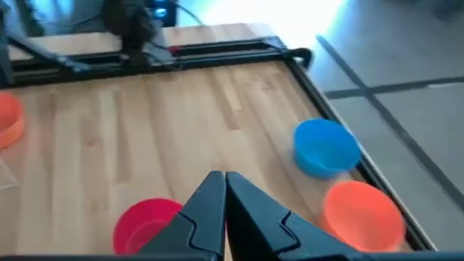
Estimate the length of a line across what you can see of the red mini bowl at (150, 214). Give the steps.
True span ≈ 9.7 cm
Edge pixels: (115, 249), (165, 199)
Apparent span = √((165 - 115)² + (249 - 199)²) = 71 px
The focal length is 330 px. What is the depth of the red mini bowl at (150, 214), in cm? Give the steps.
Depth = focal length · true span / apparent span = 330 · 9.7 / 71 = 45.1 cm
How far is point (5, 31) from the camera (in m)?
0.33
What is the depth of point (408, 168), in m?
1.77
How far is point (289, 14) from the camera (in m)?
2.86
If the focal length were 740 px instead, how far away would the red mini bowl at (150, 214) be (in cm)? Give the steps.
Depth = focal length · true span / apparent span = 740 · 9.7 / 71 = 101.1 cm
